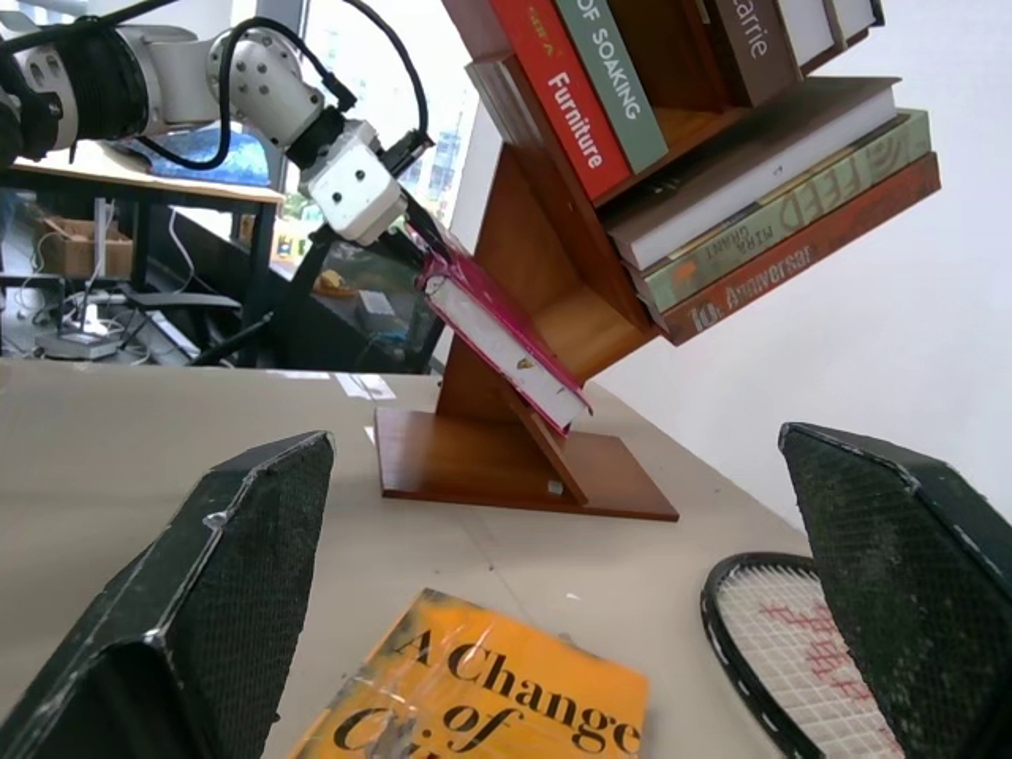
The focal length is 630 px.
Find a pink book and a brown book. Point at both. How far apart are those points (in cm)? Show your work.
Pink book: at (465, 296), depth ≈ 44.6 cm
Brown book: at (914, 182), depth ≈ 45.8 cm
Gap across the image ≈ 34.4 cm
Depth gap = 45.8 - 44.6 = 1.2 cm
Total distance = √(gap across the image² + depth gap²) = √(34.4² + 1.2²) = 34.4 cm
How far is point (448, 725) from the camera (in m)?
0.303
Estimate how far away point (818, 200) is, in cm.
44.9
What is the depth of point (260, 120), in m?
0.406
